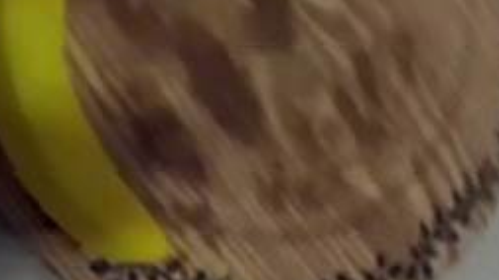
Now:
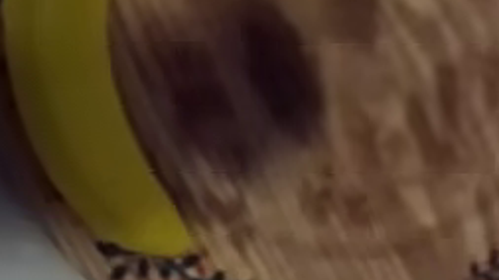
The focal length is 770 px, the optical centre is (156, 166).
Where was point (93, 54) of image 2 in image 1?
[61, 89]
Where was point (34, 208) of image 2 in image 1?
[27, 240]
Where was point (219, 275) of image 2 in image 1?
[201, 274]
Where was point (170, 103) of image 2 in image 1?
[129, 128]
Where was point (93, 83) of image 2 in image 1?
[65, 115]
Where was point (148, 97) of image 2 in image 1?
[109, 126]
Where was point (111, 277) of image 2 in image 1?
out of view
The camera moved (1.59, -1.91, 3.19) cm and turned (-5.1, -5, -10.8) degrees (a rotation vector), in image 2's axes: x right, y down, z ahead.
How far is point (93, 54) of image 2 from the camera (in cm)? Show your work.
In image 1: (61, 89)
Lens distortion: small
With the camera's turn undone = (61, 89) rotated by (5.1, 5, 10.8) degrees = (150, 10)
Shift in x = 150 - 93 = 57 px
Pixels from centre = 150 - 156 = -6 px
Depth = (focal length × move right - pixels from centre × move ahead) / shift = (770 × 1.59 - (-6) × 3.19) / 57 = (1224.3 - (-19.14)) / 57 = 1243.44 / 57 = 21.8 cm
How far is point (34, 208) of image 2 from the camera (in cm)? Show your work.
In image 1: (27, 240)
Lens distortion: small
With the camera's turn undone = (27, 240) rotated by (5.1, 5, 10.8) degrees = (90, 152)
Shift in x = 90 - 34 = 56 px
Pixels from centre = 90 - 156 = -66 px
Depth = (focal length × move right - pixels from centre × move ahead) / shift = (770 × 1.59 - (-66) × 3.19) / 56 = (1224.3 - (-210.54)) / 56 = 1434.84 / 56 = 25.6 cm
